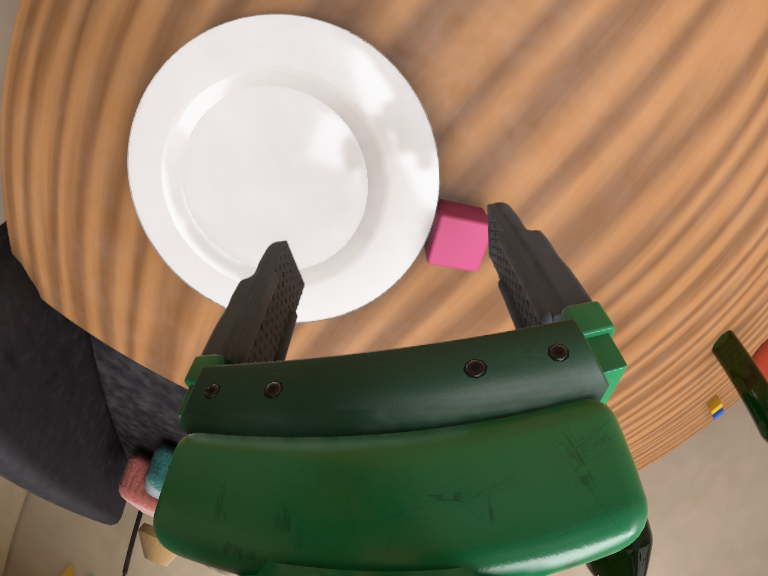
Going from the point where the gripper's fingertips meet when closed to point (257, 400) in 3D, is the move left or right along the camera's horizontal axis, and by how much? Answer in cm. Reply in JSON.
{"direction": "left", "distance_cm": 3.0}

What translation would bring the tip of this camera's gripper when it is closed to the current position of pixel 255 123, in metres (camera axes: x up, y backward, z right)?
(0.098, -0.047, -0.095)

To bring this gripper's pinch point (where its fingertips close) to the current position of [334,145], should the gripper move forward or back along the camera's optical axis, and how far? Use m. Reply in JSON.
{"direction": "forward", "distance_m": 0.059}

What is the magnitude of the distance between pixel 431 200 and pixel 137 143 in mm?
240

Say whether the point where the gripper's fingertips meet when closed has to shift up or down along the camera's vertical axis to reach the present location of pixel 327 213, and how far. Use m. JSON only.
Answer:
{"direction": "up", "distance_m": 0.038}

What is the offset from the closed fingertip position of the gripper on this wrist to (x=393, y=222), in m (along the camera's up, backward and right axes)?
(0.029, -0.085, 0.005)

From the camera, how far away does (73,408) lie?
503 millimetres

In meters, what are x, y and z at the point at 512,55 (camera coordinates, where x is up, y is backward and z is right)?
(0.161, -0.170, 0.089)

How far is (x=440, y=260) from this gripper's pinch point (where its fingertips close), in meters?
0.09

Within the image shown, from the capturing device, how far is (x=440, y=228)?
0.722ft

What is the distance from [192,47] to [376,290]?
24.3 centimetres

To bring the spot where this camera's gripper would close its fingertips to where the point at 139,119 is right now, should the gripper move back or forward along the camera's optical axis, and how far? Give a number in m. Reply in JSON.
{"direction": "forward", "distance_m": 0.023}

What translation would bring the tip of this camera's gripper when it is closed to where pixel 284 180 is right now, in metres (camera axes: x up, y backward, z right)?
(0.061, -0.075, -0.078)

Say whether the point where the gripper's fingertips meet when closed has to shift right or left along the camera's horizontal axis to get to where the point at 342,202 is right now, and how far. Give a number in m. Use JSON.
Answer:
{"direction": "left", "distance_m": 0.034}

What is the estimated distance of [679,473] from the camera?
1.75 metres

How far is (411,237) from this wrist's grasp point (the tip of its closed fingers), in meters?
0.10

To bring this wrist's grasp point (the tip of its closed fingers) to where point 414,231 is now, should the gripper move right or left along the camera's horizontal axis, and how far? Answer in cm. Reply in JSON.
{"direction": "right", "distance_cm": 2.1}

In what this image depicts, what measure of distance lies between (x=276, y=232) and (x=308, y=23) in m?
0.16

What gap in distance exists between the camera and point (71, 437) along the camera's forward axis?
502 mm

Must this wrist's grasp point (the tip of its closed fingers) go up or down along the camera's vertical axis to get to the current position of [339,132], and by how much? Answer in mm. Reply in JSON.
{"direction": "up", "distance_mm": 88}
